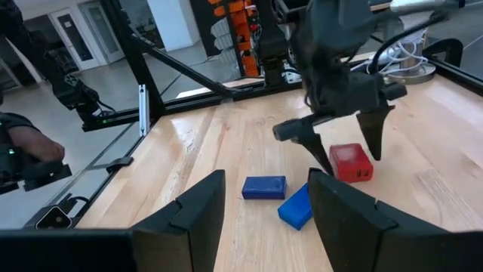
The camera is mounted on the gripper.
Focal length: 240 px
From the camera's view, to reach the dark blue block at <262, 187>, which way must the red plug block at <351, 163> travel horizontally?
left
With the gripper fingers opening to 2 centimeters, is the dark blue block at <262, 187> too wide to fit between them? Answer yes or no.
Yes
